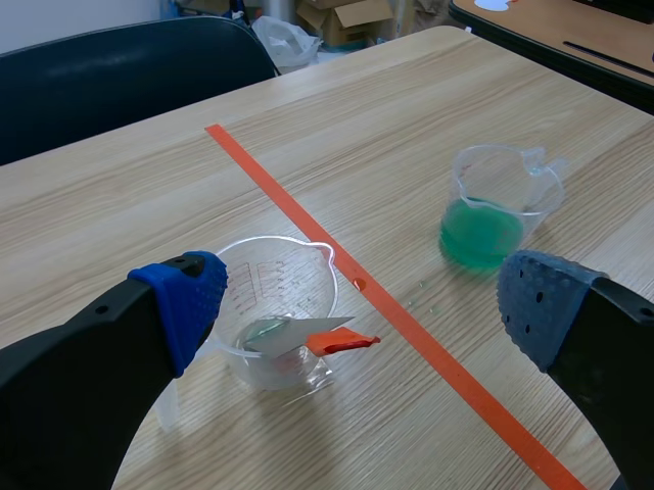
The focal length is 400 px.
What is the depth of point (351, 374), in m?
0.31
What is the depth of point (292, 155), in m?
0.49
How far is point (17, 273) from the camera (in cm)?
36.1
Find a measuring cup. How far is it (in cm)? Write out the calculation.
Pixel: (505, 188)
Endpoints: (497, 265), (508, 147)
Size in pixels = √((508 − 497)² + (265 − 147)²) = 119 px
Real size ≈ 11.0 cm
Distance from the camera = focal length × real size ÷ size in pixels = 400 × 11.0 ÷ 119 = 37.0 cm
